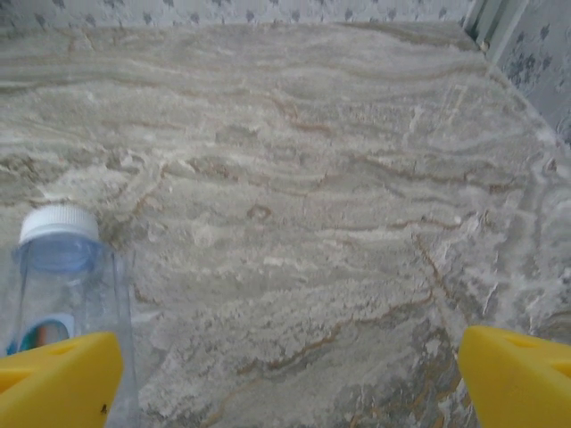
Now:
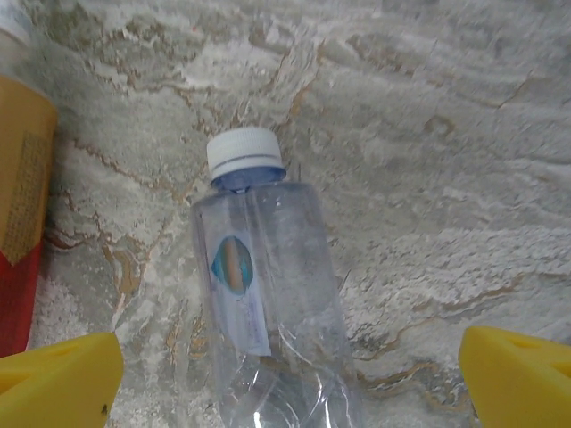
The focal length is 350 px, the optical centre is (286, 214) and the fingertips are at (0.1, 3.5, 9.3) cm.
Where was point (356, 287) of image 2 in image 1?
[178, 358]
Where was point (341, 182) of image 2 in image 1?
[172, 262]
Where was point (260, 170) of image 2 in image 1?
[66, 238]
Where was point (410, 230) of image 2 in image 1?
[235, 297]
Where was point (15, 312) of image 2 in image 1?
out of view
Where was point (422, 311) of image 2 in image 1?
[246, 374]
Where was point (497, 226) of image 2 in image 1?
[313, 284]
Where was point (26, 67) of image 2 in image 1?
out of view
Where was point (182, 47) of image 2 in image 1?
[46, 173]
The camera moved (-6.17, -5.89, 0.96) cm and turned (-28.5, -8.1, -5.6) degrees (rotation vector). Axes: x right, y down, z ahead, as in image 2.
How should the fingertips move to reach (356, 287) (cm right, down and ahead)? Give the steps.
Match in image 1: (178, 358)
Lens distortion: small
Corrected for the turn = (178, 358) rotated by (28.5, 8.1, 5.6) degrees = (232, 167)
Disparity in x = 232 - 356 = -124 px
Pixels from centre = 232 - 286 = -54 px
Depth = (focal length * move right - pixels from centre * move ahead) / disparity = (350 * (-6.17) - (-54) * 0.96) / (-124) = (-2159.5 - (-51.84)) / (-124) = -2107.66 / (-124) = 17.0 cm
Right of the camera = (x - centre x) * depth / focal length = (356 - 286) * 17.0 / 350 = 3.4 cm
Down from the camera = (y - centre y) * depth / focal length = (287 - 214) * 17.0 / 350 = 3.5 cm
Offset = (right, down, depth) - fingertips = (3.4, 3.5, 17.0) - (0.1, 3.5, 9.3) = (3.3, 0.0, 7.7) cm
Would closing now pinch that exact spot? no
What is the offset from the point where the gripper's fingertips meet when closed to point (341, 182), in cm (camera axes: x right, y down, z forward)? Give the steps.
Match in image 1: (172, 262)
Lens distortion: small
Corrected for the turn = (172, 262) rotated by (28.5, 8.1, 5.6) degrees = (225, 74)
Disparity in x = 225 - 341 = -116 px
Pixels from centre = 225 - 286 = -61 px
Depth = (focal length * move right - pixels from centre * move ahead) / disparity = (350 * (-6.17) - (-61) * 0.96) / (-116) = (-2159.5 - (-58.56)) / (-116) = -2100.94 / (-116) = 18.1 cm
Right of the camera = (x - centre x) * depth / focal length = (341 - 286) * 18.1 / 350 = 2.8 cm
Down from the camera = (y - centre y) * depth / focal length = (182 - 214) * 18.1 / 350 = -1.7 cm
Offset = (right, down, depth) - fingertips = (2.8, -1.7, 18.1) - (0.1, 3.5, 9.3) = (2.7, -5.2, 8.8) cm
Would closing now pinch that exact spot? no
